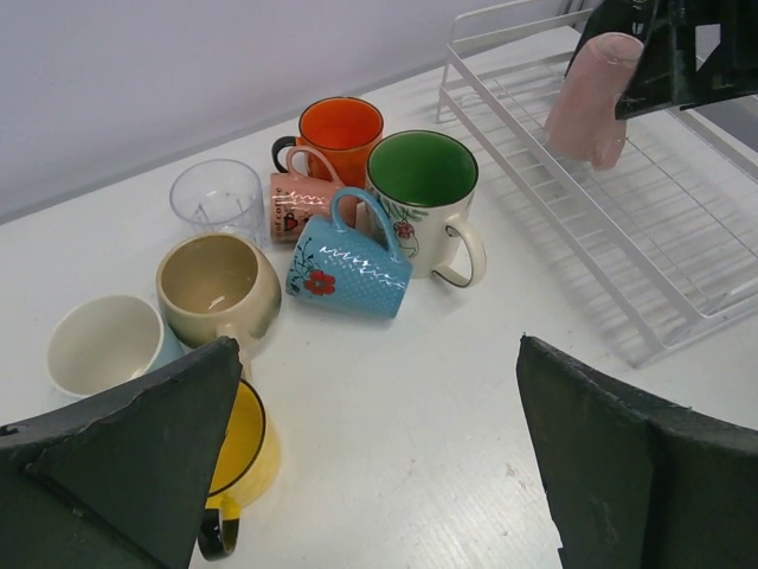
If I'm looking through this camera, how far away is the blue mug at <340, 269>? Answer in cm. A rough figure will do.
About 41 centimeters.
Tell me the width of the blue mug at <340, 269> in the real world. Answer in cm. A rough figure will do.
About 10 centimeters.
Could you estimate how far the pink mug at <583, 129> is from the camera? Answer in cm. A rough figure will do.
About 49 centimeters.
